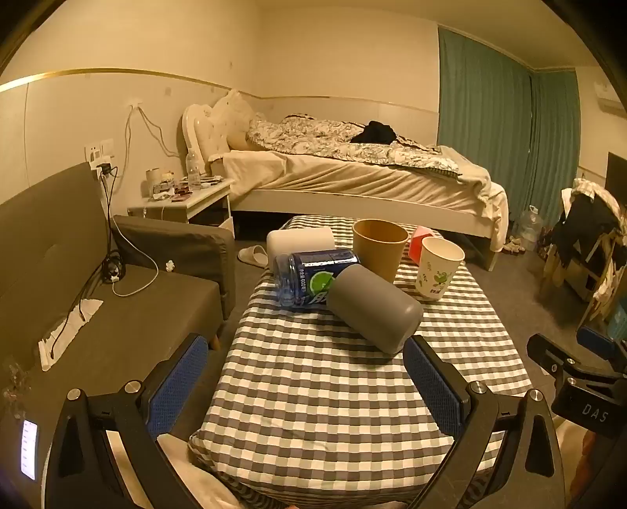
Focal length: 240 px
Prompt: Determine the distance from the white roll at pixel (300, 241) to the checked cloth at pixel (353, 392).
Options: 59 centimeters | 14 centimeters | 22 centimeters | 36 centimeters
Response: 22 centimeters

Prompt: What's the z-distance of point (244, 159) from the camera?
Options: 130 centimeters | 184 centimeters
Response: 130 centimeters

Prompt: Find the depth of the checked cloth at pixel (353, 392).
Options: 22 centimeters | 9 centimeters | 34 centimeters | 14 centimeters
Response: 22 centimeters

